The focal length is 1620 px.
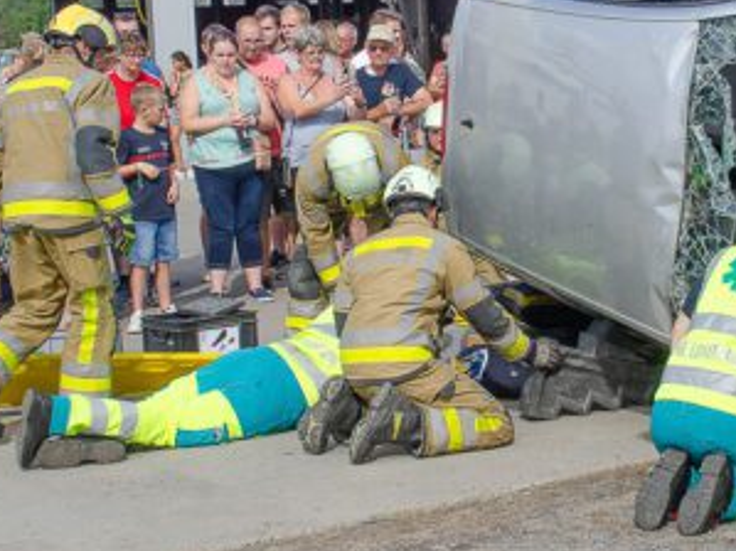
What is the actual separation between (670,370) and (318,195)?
253 cm

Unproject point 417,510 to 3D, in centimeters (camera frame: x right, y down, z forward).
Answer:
(18, 86, 599)

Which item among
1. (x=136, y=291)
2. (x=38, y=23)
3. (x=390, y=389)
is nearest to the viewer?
(x=390, y=389)

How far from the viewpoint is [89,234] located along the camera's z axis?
24.0 feet

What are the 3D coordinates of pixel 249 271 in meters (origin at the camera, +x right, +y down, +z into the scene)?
(-0.77, -0.03, 10.78)

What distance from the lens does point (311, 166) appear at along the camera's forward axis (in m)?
7.72

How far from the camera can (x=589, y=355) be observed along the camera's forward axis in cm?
729

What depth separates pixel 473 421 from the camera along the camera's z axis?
6.74m

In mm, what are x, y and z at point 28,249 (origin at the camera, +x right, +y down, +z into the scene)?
(-1499, -116, 7335)

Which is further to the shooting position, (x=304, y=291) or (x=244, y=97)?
(x=244, y=97)

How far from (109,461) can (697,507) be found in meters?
2.64

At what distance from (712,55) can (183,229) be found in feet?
31.3

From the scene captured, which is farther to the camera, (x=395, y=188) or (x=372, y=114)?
(x=372, y=114)

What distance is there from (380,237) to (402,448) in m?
0.89

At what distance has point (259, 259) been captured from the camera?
1073 cm

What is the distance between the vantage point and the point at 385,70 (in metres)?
10.9

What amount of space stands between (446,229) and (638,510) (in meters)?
3.07

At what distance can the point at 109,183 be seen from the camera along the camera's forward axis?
7.16 m

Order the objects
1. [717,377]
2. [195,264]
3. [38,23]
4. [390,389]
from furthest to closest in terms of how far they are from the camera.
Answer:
[38,23] → [195,264] → [390,389] → [717,377]

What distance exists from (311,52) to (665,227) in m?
4.60

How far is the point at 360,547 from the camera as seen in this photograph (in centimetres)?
564

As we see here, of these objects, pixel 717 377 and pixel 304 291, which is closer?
pixel 717 377

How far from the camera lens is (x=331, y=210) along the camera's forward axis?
7792 mm
